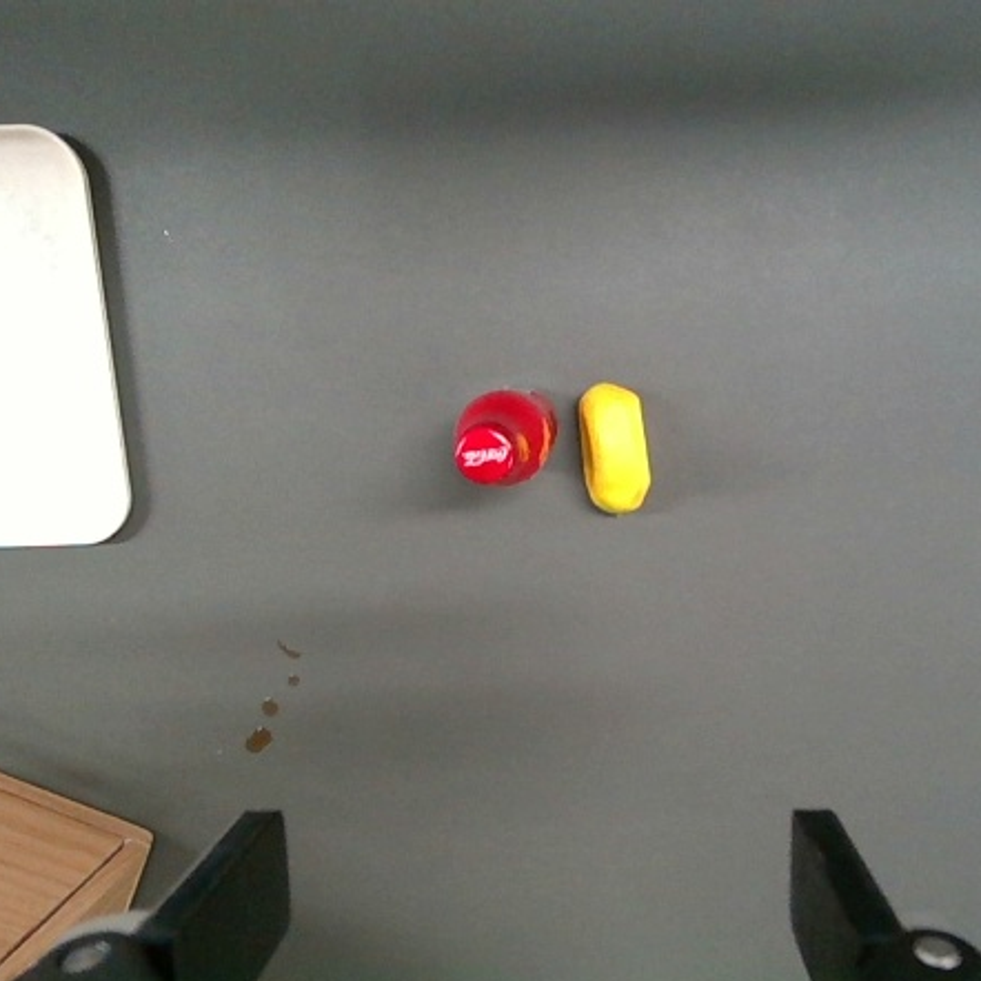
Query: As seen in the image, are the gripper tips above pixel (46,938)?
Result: Yes.
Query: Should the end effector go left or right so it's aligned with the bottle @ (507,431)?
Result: Left.
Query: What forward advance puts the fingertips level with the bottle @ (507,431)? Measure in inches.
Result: 9.9 inches.
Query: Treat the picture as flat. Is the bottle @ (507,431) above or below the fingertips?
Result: Above.
